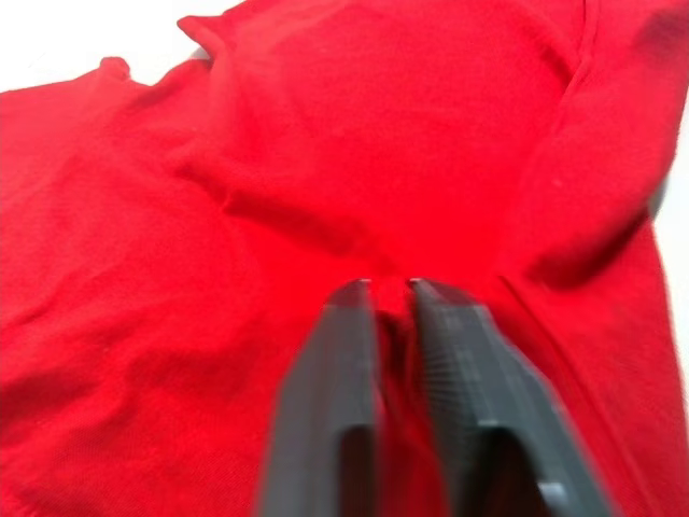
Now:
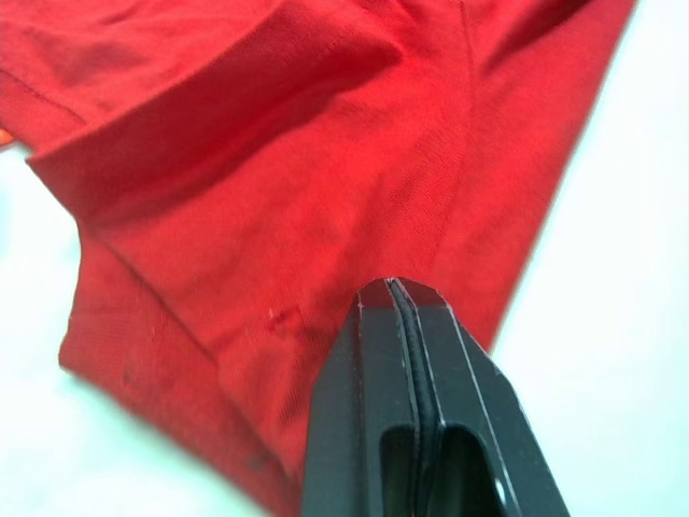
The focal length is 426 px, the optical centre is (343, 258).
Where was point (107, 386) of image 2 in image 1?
out of view
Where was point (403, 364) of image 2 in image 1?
moved
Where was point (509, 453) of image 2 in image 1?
on the gripper
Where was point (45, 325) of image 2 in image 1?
out of view
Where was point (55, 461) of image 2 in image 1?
out of view
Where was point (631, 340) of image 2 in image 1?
out of view
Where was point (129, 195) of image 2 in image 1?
out of view
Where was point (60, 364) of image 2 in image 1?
out of view
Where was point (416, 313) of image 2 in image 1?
on the gripper
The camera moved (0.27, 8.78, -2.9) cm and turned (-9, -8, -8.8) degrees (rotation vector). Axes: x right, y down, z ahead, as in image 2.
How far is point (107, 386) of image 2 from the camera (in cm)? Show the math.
Same point in image 1: out of view, so can't triangulate
Estimated depth ≈ 9.2 cm
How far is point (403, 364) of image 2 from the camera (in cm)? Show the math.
Same point in image 1: it moved, so can't triangulate
Estimated depth ≈ 6.3 cm
